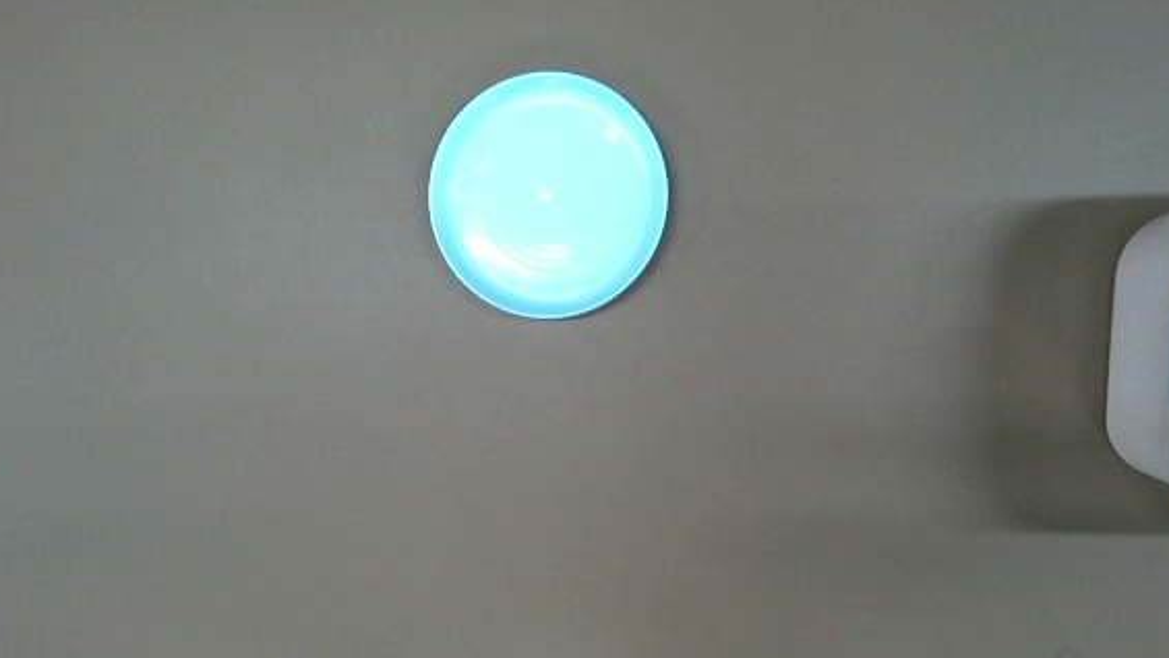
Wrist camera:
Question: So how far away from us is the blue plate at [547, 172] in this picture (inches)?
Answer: 24.6 in

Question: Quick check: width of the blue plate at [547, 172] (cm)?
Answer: 18.6 cm

